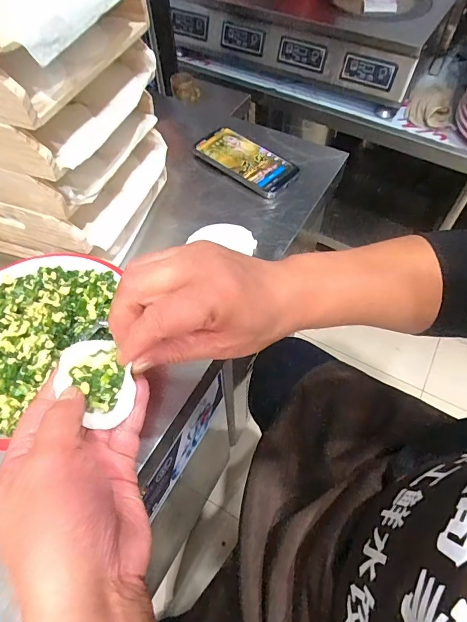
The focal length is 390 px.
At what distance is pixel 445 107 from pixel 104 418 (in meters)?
1.122

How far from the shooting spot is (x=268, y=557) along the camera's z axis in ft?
1.632

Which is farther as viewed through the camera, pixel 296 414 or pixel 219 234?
pixel 296 414

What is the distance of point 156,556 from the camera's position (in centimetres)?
94.5

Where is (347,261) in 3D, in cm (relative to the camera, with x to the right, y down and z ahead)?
(9.2, -4.0, 31.2)

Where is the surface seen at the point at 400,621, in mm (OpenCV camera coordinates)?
(109, 203, 255)

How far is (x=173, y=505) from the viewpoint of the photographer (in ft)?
3.354

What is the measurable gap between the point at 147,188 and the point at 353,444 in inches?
17.39

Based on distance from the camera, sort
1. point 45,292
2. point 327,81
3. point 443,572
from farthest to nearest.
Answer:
point 327,81, point 45,292, point 443,572

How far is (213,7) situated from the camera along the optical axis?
104.1cm

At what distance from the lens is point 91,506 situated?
0.201 metres

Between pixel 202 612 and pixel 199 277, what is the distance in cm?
49.4

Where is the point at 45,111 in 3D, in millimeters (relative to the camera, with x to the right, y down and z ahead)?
(-152, -162, 316)

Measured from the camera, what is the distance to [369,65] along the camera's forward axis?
941 millimetres

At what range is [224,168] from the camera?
23.15 inches

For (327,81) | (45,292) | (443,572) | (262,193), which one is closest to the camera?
(443,572)

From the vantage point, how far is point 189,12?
1.079 metres

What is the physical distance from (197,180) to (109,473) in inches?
18.04

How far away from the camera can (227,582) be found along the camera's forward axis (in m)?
0.532

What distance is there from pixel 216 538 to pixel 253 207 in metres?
0.868

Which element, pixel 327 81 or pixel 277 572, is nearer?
pixel 277 572

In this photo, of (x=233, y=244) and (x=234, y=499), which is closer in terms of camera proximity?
(x=233, y=244)

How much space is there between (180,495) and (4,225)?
2.752 ft
